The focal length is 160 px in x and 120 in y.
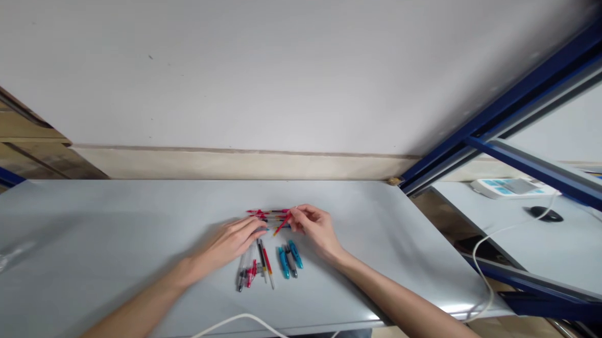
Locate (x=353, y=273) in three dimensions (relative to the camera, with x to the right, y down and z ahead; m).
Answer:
(0.084, 0.230, 0.279)

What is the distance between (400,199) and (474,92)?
0.360m

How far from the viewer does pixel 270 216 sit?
386 mm

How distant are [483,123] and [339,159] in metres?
0.297

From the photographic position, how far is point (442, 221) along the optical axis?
113.2 cm

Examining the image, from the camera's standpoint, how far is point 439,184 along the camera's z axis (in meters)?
0.596

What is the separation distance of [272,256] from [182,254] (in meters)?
0.168

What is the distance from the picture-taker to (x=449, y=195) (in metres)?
0.600

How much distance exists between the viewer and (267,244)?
0.332 metres

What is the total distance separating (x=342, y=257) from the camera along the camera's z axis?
28.4 cm

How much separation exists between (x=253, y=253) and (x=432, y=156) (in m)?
0.554

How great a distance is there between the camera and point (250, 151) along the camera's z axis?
0.418 metres

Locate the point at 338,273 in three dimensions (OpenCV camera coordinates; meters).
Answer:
(0.065, 0.251, 0.301)

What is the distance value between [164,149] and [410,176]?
70.4 cm

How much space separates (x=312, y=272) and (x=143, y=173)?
21.90 inches

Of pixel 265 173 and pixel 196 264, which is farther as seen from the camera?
pixel 265 173

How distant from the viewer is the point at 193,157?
395 millimetres

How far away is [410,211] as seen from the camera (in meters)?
0.499

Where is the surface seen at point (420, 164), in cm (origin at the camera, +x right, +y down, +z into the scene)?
(33.3, -1.6, 51.4)
